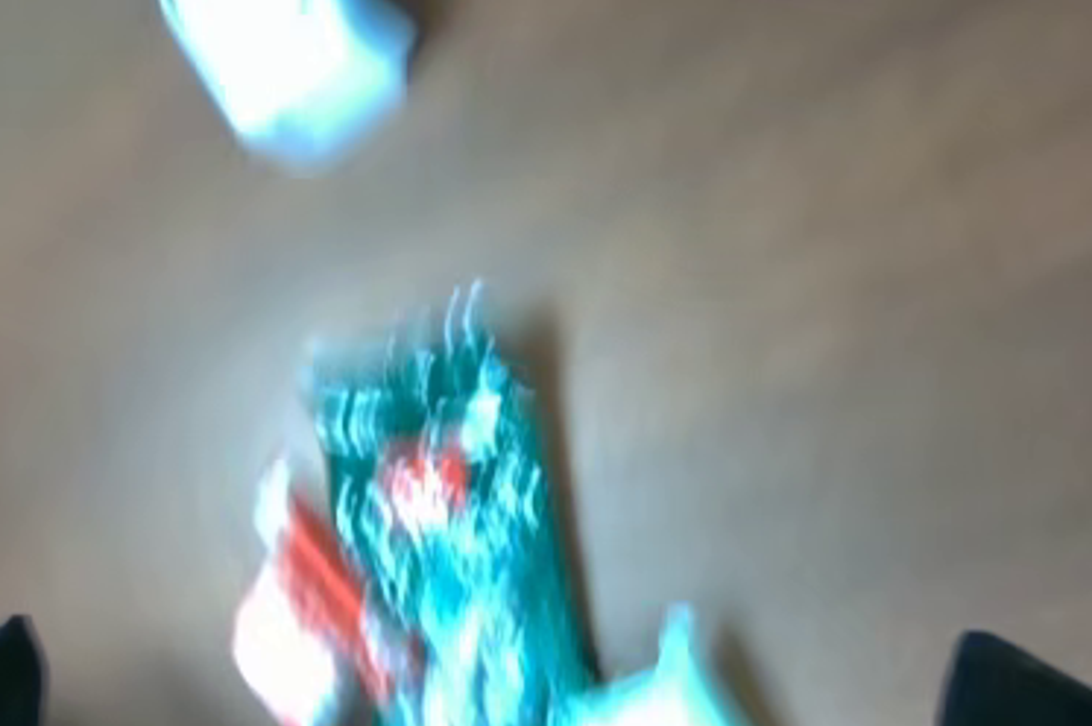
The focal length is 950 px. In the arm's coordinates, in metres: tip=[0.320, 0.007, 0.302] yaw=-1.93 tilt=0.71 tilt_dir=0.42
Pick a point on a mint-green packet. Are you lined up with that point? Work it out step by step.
Mint-green packet: at (420, 399)
Where the gripper would land if lowered vertically: (922, 461)
Offset right in the picture ≈ -0.233 m
Offset up in the picture ≈ 0.021 m
Picture right, in the arm's axes = (cos(yaw), sin(yaw)) = (cos(-1.93), sin(-1.93)) = (-0.352, -0.936)
Picture up, in the arm's axes = (-sin(yaw), cos(yaw)) = (0.936, -0.352)
Move = offset right × picture right + offset up × picture up = -0.233 × (-0.352, -0.936) + 0.021 × (0.936, -0.352) = (0.102, 0.211) m
New position = tip + move = (0.320, 0.007) + (0.102, 0.211) = (0.422, 0.218) m
Length of the move = √(0.102² + 0.211²) = 0.234 m
Lined up (within 0.02 m)? 0.234 ≥ 0.02, so no
